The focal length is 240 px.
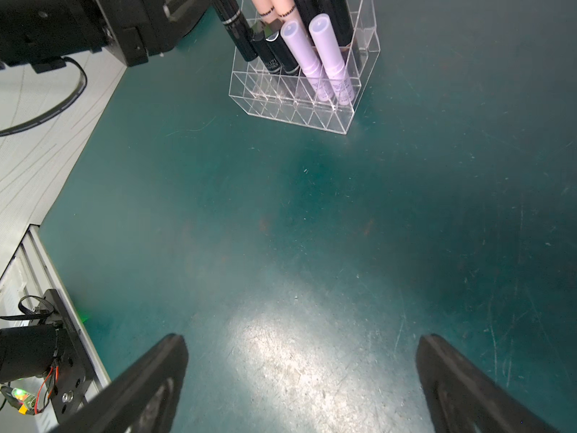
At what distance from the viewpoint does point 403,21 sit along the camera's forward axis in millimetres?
258

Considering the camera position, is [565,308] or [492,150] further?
[492,150]

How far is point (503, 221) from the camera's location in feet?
0.581

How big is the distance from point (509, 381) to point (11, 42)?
1.151 ft

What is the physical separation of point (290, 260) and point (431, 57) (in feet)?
0.769

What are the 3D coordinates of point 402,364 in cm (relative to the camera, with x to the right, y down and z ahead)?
(8.7, 10.4, 18.4)

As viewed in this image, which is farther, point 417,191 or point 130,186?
point 130,186

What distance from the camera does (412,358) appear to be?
183 millimetres

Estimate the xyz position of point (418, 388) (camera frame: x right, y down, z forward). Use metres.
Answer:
(0.095, 0.117, 0.176)

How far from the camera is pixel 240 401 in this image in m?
0.234

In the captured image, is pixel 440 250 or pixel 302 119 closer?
pixel 440 250

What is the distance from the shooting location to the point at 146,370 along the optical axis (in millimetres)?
68

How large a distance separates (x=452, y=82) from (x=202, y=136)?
31.4cm

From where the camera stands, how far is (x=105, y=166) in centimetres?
46.8

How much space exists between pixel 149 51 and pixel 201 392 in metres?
0.287

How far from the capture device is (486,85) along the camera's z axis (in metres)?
0.205

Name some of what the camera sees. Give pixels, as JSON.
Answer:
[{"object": "clear organizer", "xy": [290, 113]}]

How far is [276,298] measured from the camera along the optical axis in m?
0.244
